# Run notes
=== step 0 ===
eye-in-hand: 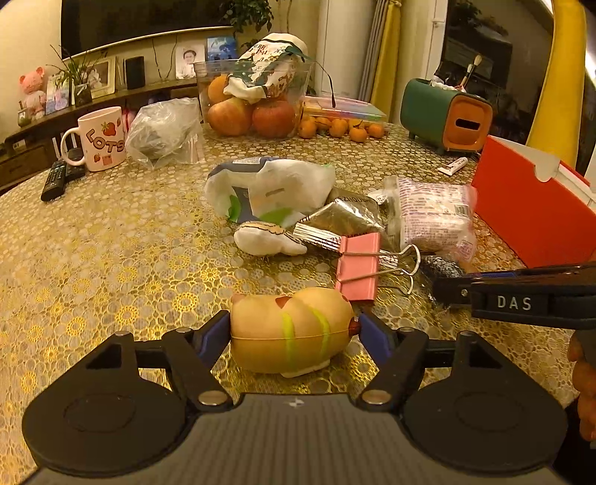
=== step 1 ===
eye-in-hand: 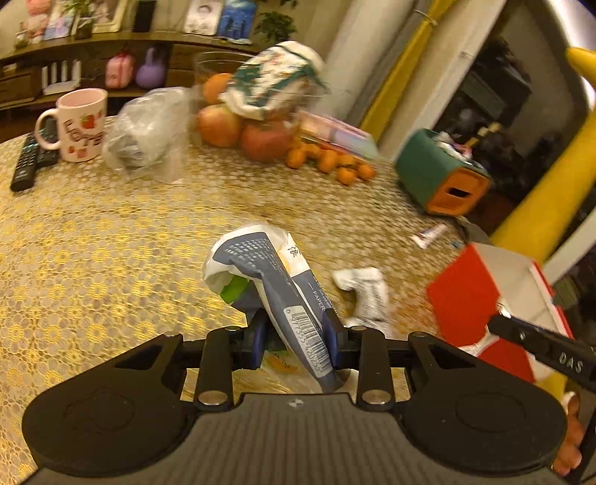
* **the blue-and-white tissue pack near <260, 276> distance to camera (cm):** 11.9
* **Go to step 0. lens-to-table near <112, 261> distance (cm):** 22.2
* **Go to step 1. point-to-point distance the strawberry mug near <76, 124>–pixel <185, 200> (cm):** 21.0
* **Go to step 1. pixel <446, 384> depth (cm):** 5.9
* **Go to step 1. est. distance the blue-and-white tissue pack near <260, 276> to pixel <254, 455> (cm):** 8.2
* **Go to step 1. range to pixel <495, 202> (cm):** 210.6
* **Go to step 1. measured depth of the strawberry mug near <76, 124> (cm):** 27.2
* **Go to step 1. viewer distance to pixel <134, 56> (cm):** 106.6
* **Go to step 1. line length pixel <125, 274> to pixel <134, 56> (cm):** 152.4
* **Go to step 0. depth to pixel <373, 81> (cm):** 139.1
